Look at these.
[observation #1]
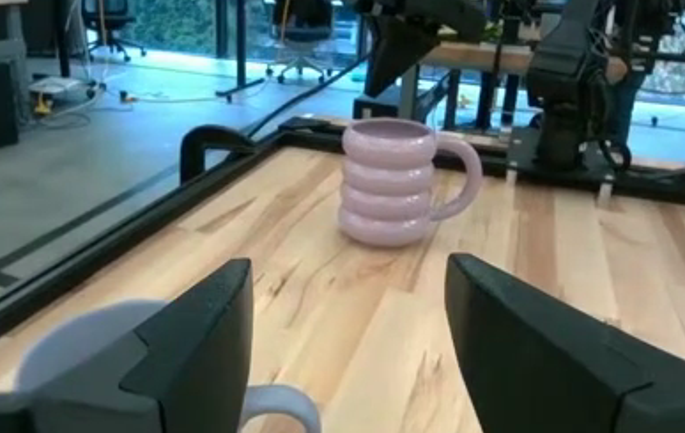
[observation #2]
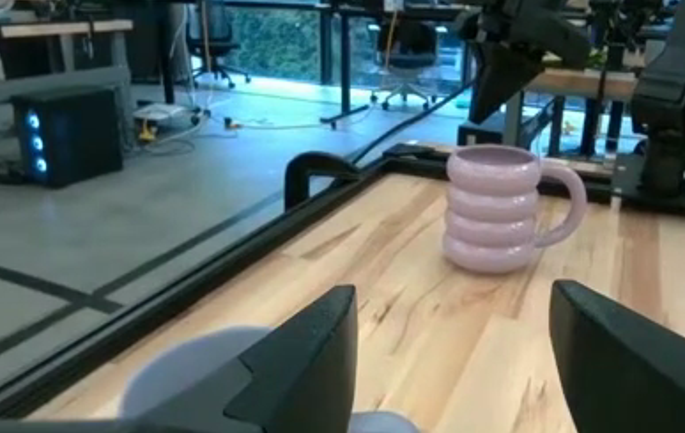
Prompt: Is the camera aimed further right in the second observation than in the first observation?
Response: no

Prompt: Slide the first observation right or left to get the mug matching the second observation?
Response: right

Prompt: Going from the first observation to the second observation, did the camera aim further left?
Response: yes

